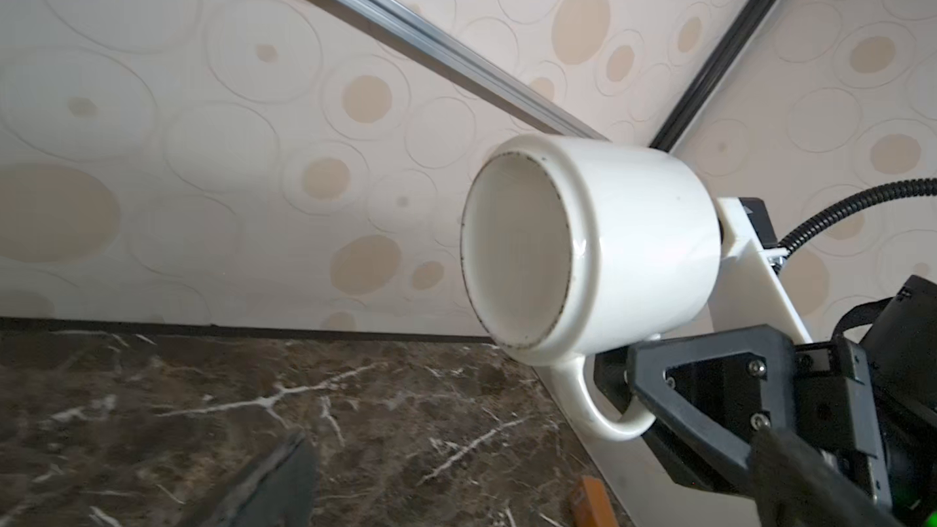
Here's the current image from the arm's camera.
Q1. From the camera's view, does the gripper sit left or right of the handle?
A1. left

Q2. Is the end effector's horizontal position to the left of the white mug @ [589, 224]? True or false?
A2. True.

Q3. For the handle to reach the white mug, which vertical direction in the image does it need to move?
A3. up

